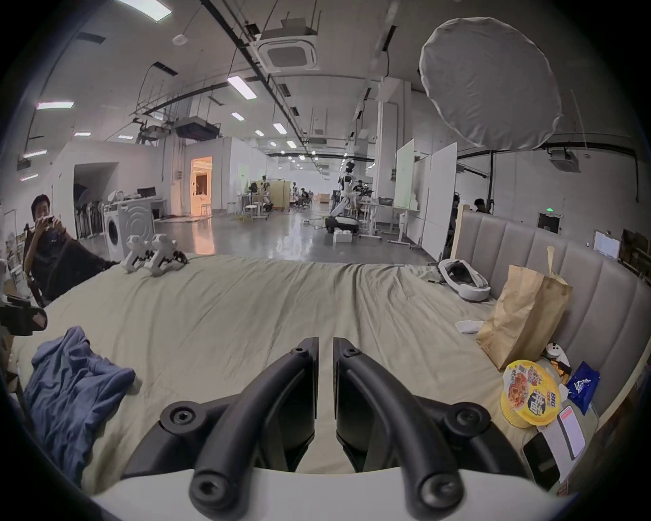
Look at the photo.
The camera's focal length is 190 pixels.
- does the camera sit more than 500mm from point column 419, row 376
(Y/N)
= N
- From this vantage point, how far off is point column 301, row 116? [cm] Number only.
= 604.2
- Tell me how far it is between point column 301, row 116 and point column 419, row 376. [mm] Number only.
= 8212
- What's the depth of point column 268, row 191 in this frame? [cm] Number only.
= 644.0
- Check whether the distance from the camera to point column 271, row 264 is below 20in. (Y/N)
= N
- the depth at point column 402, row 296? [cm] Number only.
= 65.7
